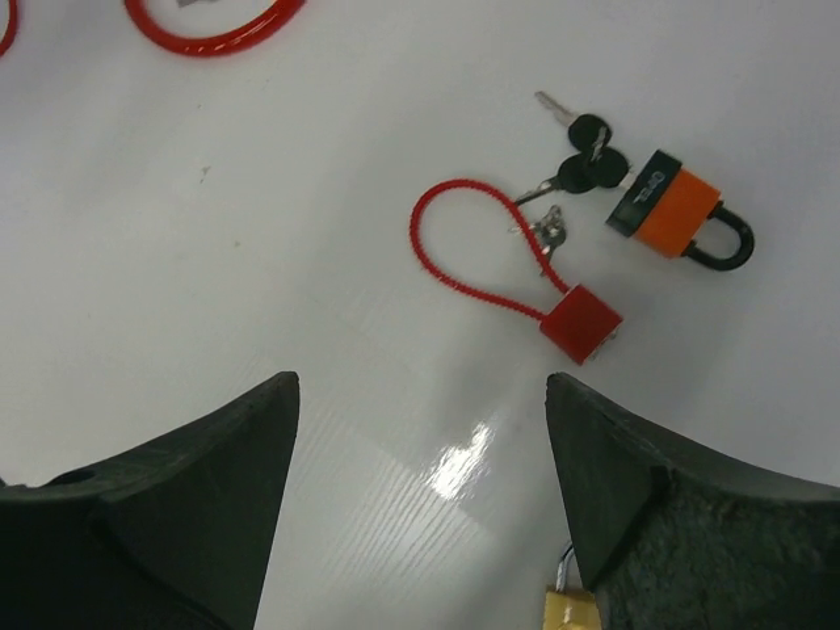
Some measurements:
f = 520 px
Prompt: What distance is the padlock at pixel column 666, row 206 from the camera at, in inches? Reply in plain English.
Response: Looking through the camera, the padlock at pixel column 666, row 206 is about 10.5in away.

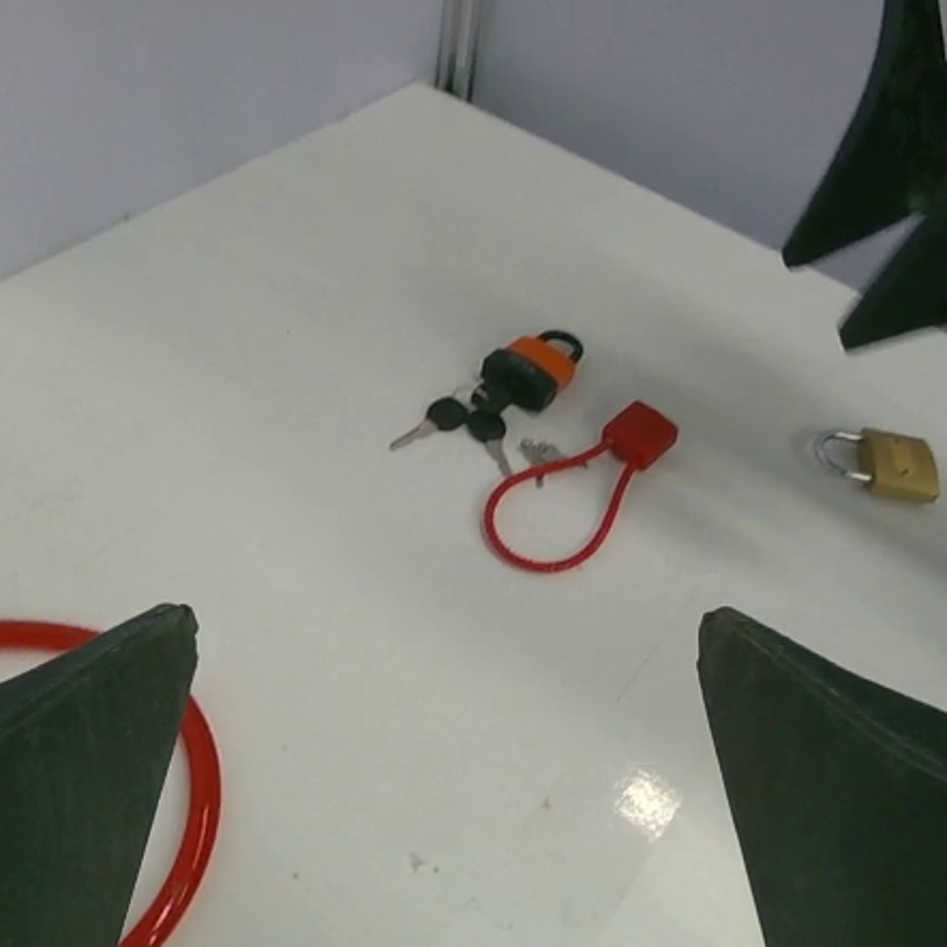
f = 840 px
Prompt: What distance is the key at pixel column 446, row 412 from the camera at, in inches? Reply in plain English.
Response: Looking through the camera, the key at pixel column 446, row 412 is about 19.4in away.

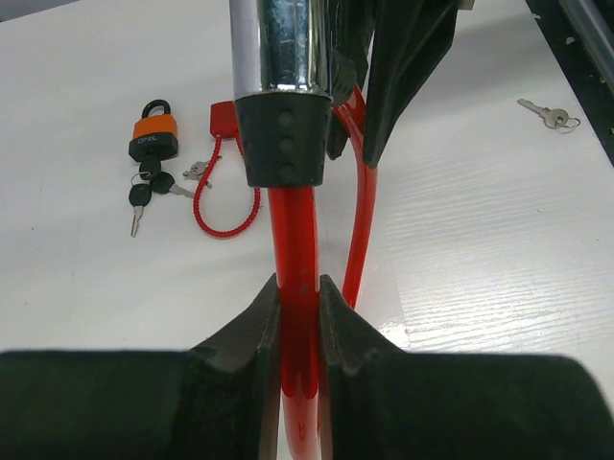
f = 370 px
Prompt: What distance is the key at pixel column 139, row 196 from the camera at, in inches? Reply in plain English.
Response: Looking through the camera, the key at pixel column 139, row 196 is about 14.2in away.

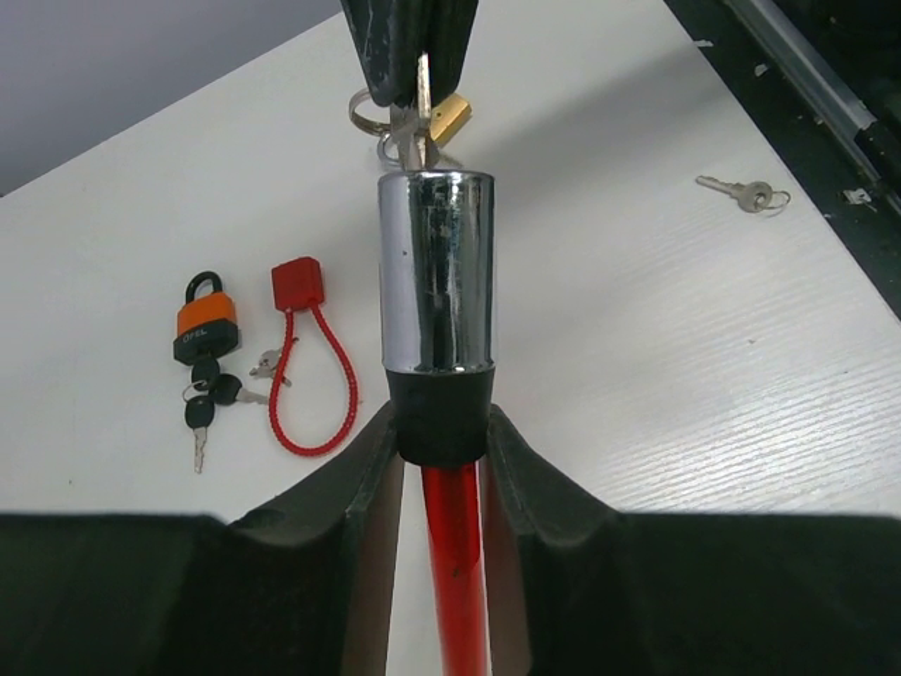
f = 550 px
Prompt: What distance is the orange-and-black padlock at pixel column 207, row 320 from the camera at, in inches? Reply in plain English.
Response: Looking through the camera, the orange-and-black padlock at pixel column 207, row 320 is about 15.2in away.

